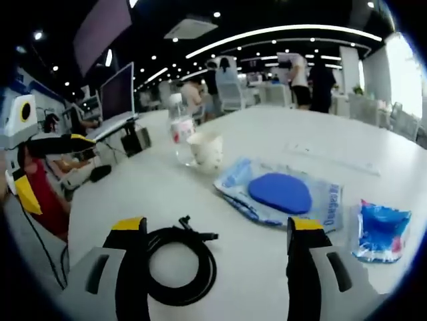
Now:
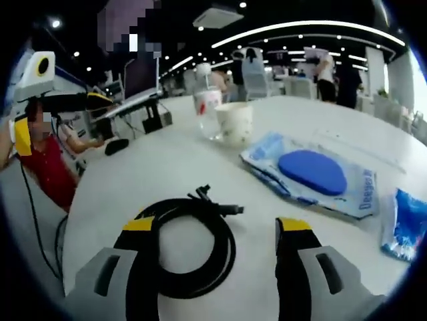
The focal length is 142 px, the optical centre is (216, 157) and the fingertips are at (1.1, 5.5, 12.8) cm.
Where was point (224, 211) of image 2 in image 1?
[203, 238]
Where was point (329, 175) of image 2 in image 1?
[295, 196]
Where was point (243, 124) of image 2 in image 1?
[214, 154]
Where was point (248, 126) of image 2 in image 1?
[219, 155]
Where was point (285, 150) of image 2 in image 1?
[254, 175]
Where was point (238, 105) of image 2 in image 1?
[208, 136]
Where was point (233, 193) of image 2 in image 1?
[209, 221]
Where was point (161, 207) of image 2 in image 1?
[151, 236]
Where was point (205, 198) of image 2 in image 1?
[187, 228]
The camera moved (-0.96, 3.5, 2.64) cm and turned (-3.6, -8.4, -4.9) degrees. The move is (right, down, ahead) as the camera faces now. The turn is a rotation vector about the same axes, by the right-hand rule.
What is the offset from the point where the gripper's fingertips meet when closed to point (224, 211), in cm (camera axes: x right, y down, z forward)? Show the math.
Match in image 1: (203, 238)
Lens distortion: too large to triangulate
Depth by eye: about 12.8 cm
Right of the camera: about 0.8 cm
Down from the camera: about 5.1 cm
From the fingertips = (right, down, depth) - fingertips = (0.8, 5.1, 12.8) - (1.1, 5.5, 12.8) = (-0.3, -0.4, 0.0) cm
Would the fingertips close on that exact spot? yes
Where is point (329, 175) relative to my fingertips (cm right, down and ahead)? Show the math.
Match in image 1: (295, 196)
Lens distortion: too large to triangulate
Depth by eye: about 14.2 cm
Right of the camera: about 14.9 cm
Down from the camera: about 2.4 cm
From the fingertips = (right, down, depth) - fingertips = (14.9, 2.4, 14.2) - (1.1, 5.5, 12.8) = (13.8, -3.1, 1.4) cm
Would the fingertips close on that exact spot? no
